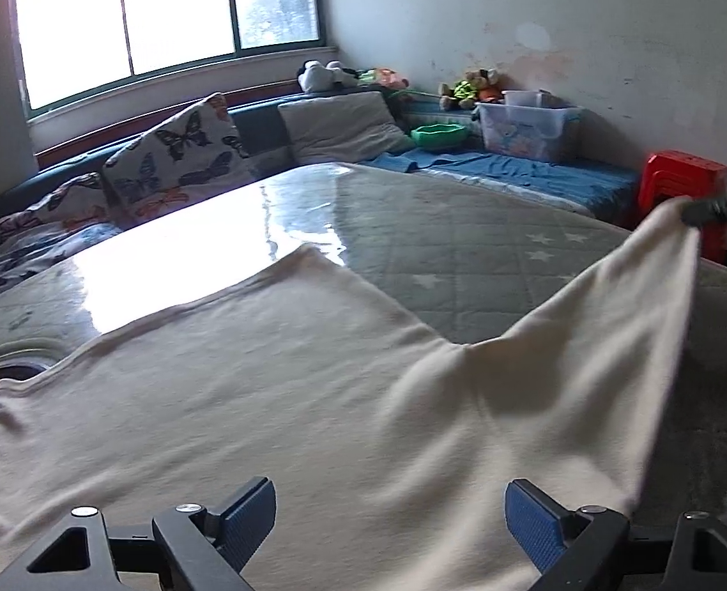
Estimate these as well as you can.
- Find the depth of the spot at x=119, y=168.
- 1.78 m.
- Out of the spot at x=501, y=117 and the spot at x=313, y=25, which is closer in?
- The spot at x=501, y=117.
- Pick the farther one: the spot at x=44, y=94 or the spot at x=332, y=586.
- The spot at x=44, y=94.
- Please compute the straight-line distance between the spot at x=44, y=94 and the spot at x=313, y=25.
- 1.89 m.
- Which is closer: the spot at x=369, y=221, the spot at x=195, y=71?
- The spot at x=369, y=221.
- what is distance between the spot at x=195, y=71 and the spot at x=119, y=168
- 1.15 m.
